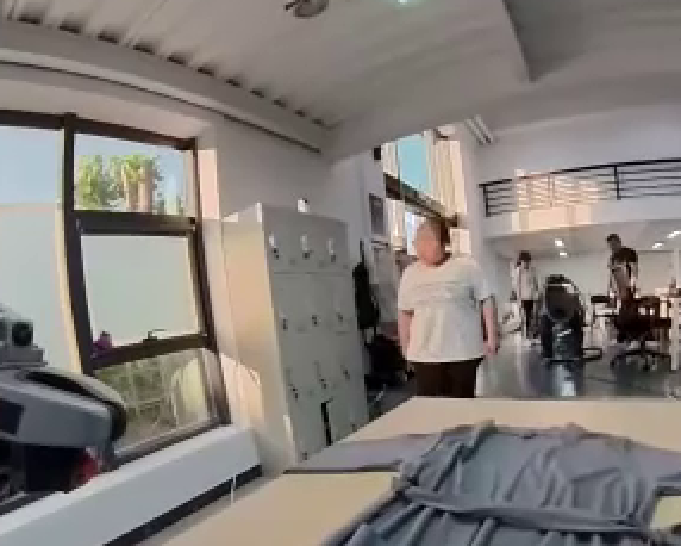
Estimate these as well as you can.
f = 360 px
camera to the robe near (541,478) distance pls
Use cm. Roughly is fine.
47

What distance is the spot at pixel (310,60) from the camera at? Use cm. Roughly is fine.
258

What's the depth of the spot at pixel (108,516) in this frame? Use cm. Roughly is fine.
152

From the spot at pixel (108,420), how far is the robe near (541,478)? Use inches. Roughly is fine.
24

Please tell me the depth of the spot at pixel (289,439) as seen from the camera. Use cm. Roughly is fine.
217

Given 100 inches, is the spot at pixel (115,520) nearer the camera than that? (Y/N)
Y.

